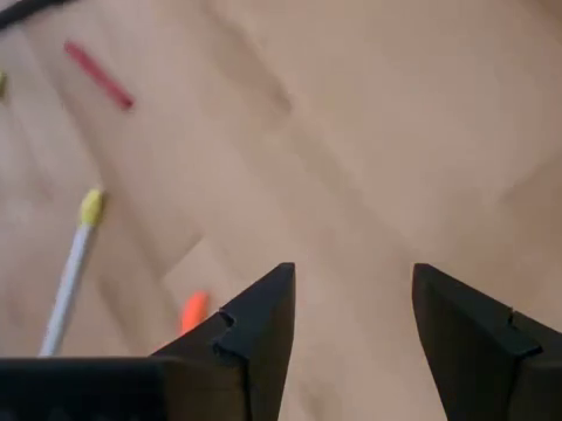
**Question:** Would the gripper have to move left or right to meet the red crayon near <118, 94>?
**Answer:** left

**Question:** Tell me whether the red crayon near <118, 94> is above or below the gripper axis in the wrist view, and how far. (Unit: mm)
**Answer:** up by 41 millimetres

**Question:** Along the gripper's forward direction, how far do the fingertips have left to the red crayon near <118, 94>? (Unit: mm)
**Answer:** 174 millimetres

